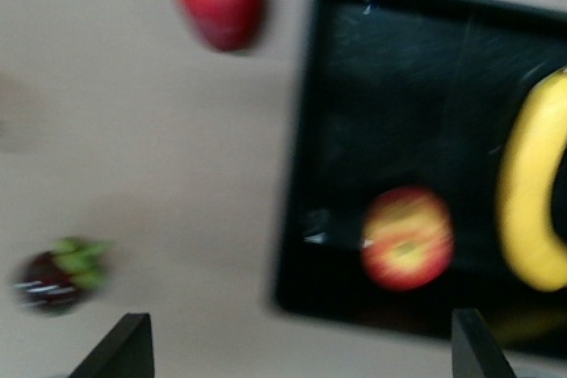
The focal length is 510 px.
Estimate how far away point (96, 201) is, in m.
0.463
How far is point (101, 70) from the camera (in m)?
0.429
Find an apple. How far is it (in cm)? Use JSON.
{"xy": [407, 229], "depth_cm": 38.5}
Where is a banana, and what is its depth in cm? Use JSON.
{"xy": [536, 252], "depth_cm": 40.9}
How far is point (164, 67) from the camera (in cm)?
42.5
